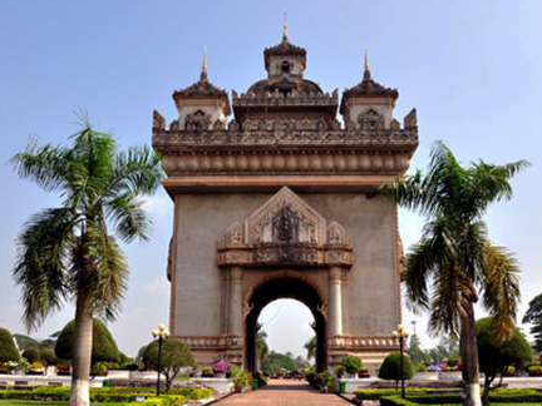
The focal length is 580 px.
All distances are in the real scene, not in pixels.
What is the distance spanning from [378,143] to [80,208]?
71.4ft

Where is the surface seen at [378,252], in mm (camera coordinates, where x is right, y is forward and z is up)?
(6263, 33391, -2889)

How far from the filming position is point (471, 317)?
14.6 metres

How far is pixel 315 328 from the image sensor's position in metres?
39.0

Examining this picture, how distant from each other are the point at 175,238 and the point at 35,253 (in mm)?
19227

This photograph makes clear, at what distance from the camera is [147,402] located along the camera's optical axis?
51.1ft

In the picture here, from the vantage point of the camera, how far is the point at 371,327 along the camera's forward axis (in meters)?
32.1

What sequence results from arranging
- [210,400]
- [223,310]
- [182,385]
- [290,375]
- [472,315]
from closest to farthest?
[472,315] → [210,400] → [182,385] → [223,310] → [290,375]

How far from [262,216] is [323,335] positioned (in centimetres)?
949

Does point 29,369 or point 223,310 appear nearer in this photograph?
point 223,310

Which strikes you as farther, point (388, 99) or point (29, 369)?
point (29, 369)

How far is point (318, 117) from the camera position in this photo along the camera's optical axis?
4069 centimetres

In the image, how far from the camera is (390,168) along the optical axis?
33980 millimetres

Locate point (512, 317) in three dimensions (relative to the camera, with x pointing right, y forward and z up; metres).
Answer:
(6.15, 14.42, -2.92)

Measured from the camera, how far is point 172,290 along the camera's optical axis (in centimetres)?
3319

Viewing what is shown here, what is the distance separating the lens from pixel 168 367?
23.6 m

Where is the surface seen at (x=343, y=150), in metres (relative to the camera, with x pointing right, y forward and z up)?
(4.27, 34.06, 3.07)

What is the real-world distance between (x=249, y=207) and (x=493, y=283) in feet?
69.5

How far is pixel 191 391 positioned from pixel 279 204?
1367cm

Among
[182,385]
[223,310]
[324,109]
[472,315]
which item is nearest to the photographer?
[472,315]

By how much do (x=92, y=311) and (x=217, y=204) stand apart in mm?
19791

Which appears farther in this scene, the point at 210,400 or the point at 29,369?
the point at 29,369

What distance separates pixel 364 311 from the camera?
32.4 metres
